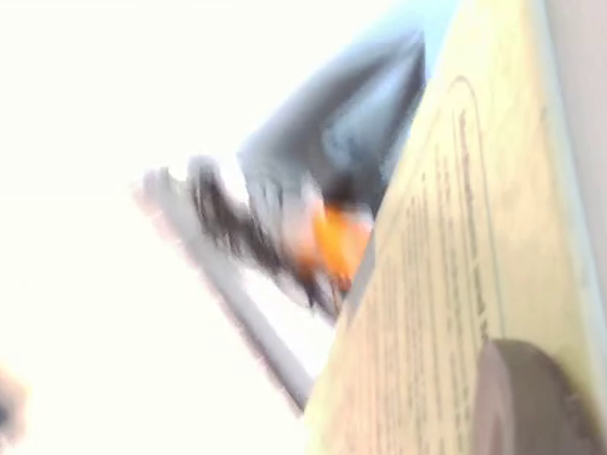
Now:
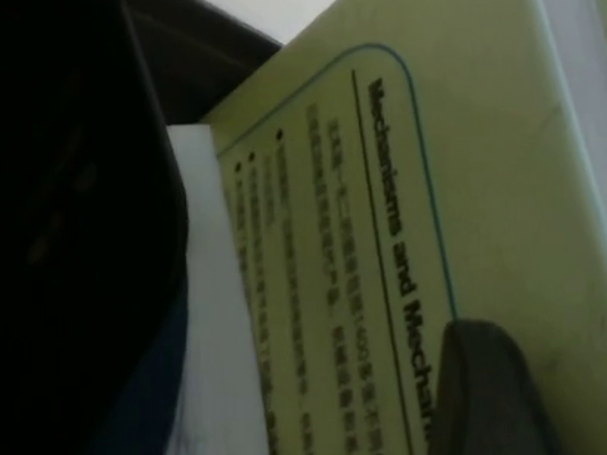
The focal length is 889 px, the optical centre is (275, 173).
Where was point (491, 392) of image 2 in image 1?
on the gripper
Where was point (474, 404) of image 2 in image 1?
on the gripper
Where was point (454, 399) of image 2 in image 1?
on the gripper
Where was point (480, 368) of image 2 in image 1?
on the gripper
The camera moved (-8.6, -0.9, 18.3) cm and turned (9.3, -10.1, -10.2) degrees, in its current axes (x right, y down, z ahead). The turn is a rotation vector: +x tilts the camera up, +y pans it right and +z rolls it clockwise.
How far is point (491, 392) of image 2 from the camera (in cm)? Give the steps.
Match in image 1: it moves with the camera, so can't triangulate
Depth by eye ~ 9.3 cm
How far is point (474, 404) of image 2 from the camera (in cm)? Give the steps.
Match in image 1: it moves with the camera, so can't triangulate
Depth by eye ~ 9.0 cm
